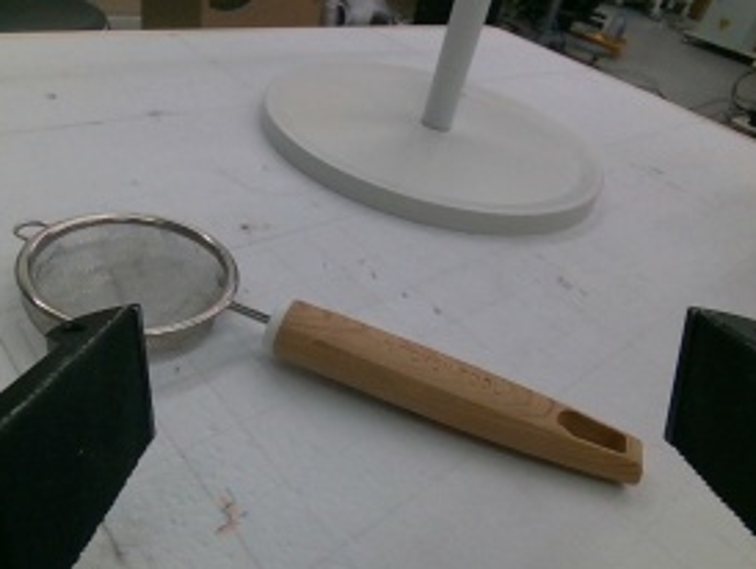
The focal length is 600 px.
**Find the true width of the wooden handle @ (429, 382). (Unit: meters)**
0.020 meters

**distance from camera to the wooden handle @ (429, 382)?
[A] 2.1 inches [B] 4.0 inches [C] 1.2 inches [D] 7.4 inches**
D

